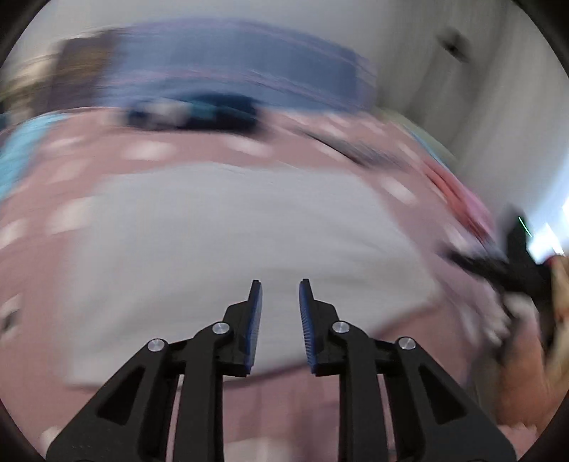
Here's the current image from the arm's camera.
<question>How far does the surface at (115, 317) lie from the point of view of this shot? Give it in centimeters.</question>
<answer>around 14.6 cm</answer>
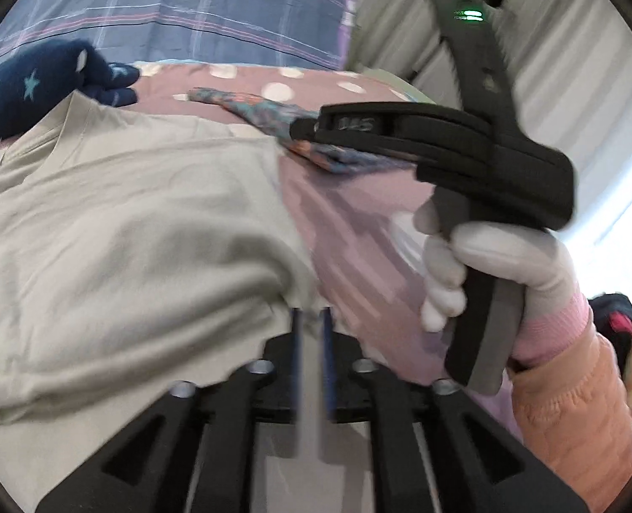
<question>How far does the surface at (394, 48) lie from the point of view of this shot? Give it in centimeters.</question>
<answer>around 91.5 cm</answer>
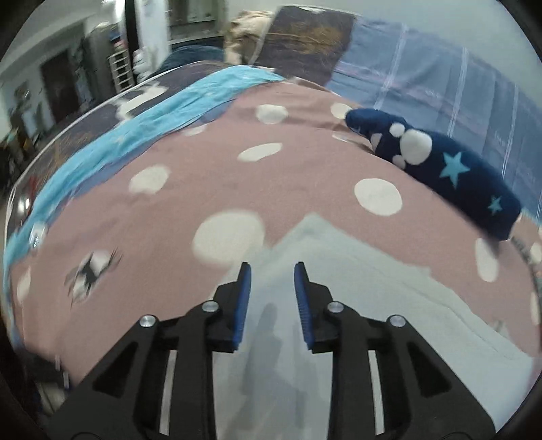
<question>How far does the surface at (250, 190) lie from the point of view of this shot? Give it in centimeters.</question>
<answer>around 25.6 cm</answer>
